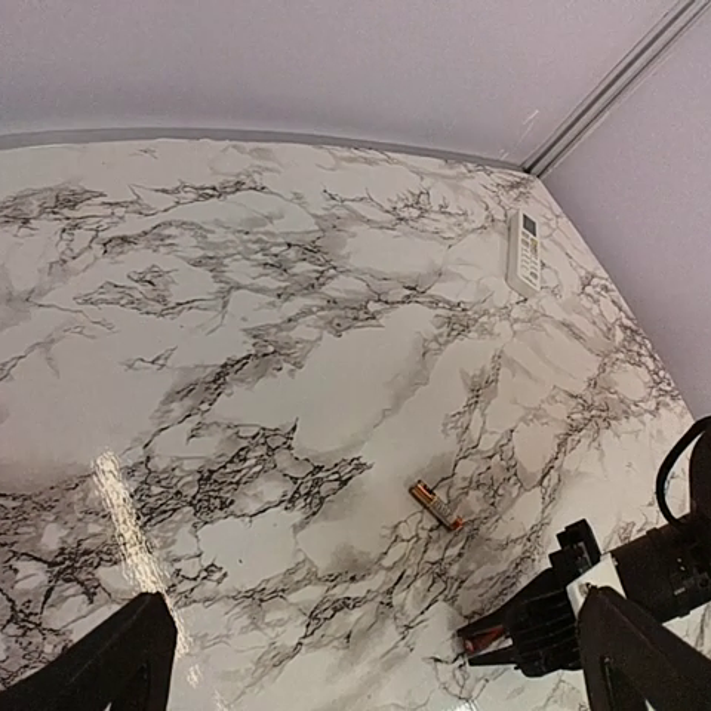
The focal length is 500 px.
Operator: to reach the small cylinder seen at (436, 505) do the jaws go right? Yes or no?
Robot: Yes.
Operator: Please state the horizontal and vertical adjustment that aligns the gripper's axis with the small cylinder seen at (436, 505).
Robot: Right by 0.04 meters / down by 0.14 meters.
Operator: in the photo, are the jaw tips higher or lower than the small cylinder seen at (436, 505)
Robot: Lower.
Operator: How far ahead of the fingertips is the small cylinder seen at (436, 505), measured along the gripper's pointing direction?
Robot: 0.20 meters.
